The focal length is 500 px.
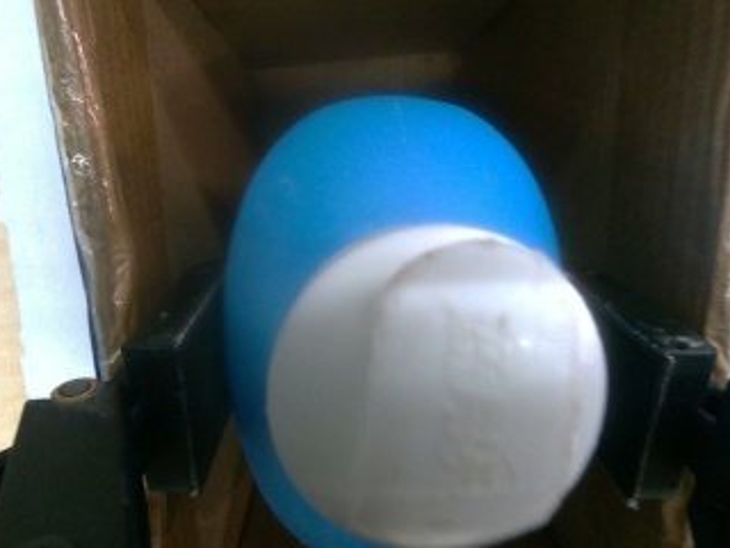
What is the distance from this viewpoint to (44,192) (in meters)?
0.225

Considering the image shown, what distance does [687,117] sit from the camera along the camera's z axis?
81mm

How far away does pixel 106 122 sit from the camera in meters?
0.069

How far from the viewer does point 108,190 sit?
0.069 m

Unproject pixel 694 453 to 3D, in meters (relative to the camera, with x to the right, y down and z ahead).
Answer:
(0.045, 0.024, 0.069)

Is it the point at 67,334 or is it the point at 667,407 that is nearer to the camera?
the point at 667,407

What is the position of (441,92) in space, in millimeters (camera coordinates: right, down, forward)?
(34, -80, 220)

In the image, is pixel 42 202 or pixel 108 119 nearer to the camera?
pixel 108 119

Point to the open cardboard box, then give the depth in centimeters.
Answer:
(122, 172), 7.3 centimeters

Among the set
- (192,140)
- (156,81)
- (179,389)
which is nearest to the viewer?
(179,389)

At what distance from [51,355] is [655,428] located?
26.7 cm

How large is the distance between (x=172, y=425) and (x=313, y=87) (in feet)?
0.581

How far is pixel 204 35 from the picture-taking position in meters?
0.125

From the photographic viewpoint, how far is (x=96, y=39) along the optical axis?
6.7cm

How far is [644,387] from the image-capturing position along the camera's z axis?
6.9 cm

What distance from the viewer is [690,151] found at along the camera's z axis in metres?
0.081

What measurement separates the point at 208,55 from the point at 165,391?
10.0 centimetres

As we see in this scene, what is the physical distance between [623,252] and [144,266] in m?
0.078
